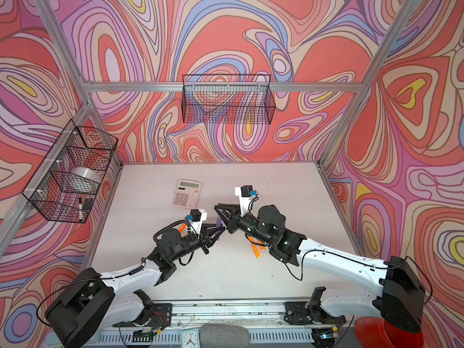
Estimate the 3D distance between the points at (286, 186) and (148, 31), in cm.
93.1
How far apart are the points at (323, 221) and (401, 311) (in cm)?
61.2
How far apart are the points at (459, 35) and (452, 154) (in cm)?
32.3
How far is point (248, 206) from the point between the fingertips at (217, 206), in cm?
11.2
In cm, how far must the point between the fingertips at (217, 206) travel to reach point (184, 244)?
16.3
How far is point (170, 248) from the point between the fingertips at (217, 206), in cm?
20.5
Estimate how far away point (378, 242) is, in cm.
85.5
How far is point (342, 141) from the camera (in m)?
1.109
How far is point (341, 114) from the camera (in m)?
1.063
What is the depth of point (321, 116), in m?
1.081
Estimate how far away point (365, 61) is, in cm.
87.2
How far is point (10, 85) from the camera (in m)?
0.595
